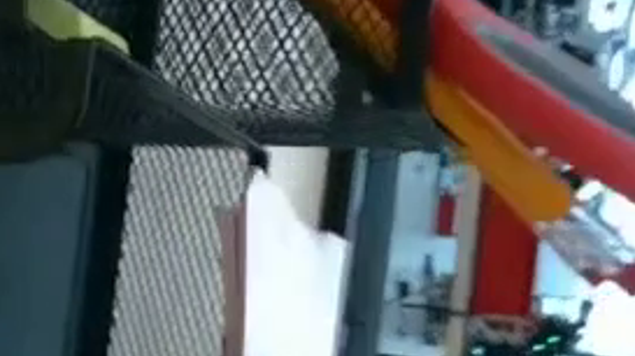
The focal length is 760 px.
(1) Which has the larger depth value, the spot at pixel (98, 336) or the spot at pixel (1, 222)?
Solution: The spot at pixel (98, 336)
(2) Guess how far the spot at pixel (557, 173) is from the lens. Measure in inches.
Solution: 6.3 inches
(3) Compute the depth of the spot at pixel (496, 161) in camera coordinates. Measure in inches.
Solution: 6.4 inches
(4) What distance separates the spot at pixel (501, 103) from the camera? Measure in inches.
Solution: 6.3 inches
